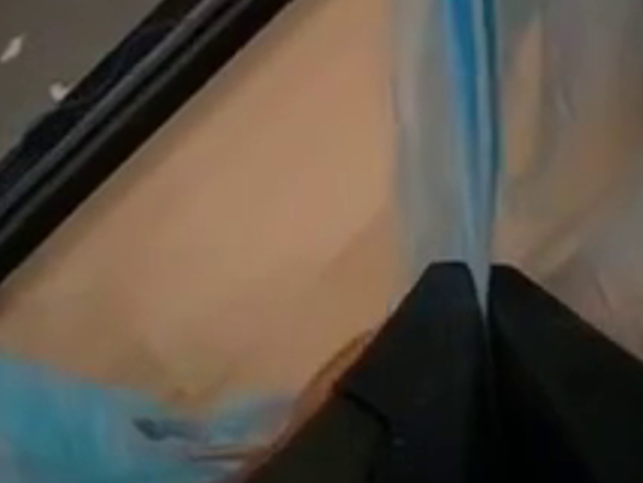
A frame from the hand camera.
I want to know how far the spot at <215, 203> is from the camera.
A: 151.5 centimetres B: 270.0 centimetres C: 85.0 centimetres D: 47.7 centimetres
Answer:
D
Of the spot at <16, 218> and the spot at <83, 43>, which one is farther from the camera?
A: the spot at <16, 218> B: the spot at <83, 43>
Answer:
B
Going by depth from the camera, is the spot at <113, 372> the nearer one relative to the spot at <122, 10>?
A: Yes B: No
Answer:
A
Can you tell how far the spot at <303, 321> is from the camera?
A: 43.3 centimetres B: 25.4 centimetres
Answer:
A
How far do you reckon the spot at <122, 10> is from the spot at <300, 327>?
A: 72.7 centimetres B: 106.2 centimetres C: 155.1 centimetres
Answer:
C
Is the separation between the spot at <300, 327> and the camera under 63 centimetres?
A: Yes B: No
Answer:
A
